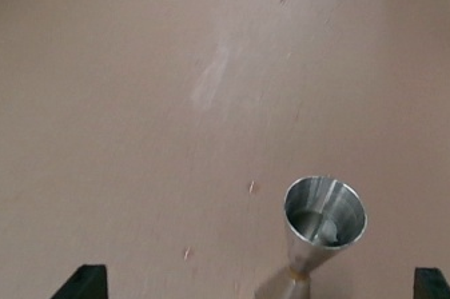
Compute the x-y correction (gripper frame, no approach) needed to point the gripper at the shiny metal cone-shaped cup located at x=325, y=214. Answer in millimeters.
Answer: right: 28 and down: 32
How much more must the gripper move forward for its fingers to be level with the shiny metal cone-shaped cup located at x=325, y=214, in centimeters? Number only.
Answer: 14.9
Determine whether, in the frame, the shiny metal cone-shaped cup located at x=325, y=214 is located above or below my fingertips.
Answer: above
